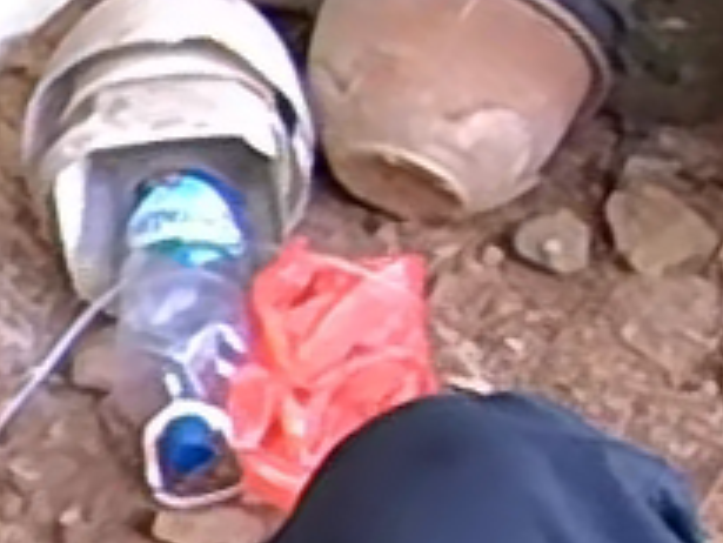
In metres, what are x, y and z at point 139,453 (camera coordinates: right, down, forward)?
(-0.140, 0.115, 1.270)

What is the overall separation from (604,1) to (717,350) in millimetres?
282

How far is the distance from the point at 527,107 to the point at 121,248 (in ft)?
0.948

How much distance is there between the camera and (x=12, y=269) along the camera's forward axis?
1.429 metres

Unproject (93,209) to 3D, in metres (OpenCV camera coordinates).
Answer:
(-0.181, -0.042, 1.346)

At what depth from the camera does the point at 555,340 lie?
131.8cm

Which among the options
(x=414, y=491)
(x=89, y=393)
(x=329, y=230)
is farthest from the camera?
(x=329, y=230)

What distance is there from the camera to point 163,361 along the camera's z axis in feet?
4.239

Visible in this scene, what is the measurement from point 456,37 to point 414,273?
0.526 feet

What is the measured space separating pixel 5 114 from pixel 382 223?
328 mm

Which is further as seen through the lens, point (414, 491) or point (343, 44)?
point (343, 44)

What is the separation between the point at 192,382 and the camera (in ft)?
4.089

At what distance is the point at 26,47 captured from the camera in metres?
1.563

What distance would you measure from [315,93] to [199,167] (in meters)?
0.110

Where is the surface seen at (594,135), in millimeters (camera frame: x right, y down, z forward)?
(176, -103, 1509)

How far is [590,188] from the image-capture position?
150.2 centimetres

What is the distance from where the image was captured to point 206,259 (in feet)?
4.326

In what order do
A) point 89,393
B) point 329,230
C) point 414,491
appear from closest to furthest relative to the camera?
point 414,491 < point 89,393 < point 329,230

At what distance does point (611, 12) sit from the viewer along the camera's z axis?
55.56 inches

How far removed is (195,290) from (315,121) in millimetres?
173

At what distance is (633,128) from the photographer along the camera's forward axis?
1.497 meters

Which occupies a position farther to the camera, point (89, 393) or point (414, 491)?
point (89, 393)
